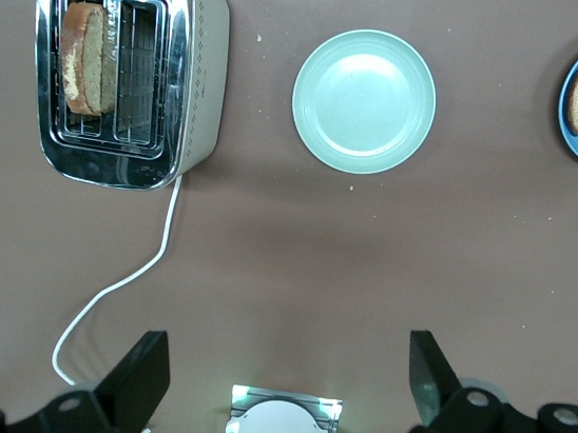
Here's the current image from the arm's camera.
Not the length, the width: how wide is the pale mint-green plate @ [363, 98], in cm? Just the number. 19.8
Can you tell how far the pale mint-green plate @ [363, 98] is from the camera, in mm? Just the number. 584
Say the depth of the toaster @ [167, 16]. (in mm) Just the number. 395
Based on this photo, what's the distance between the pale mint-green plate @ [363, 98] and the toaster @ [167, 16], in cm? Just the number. 28.7
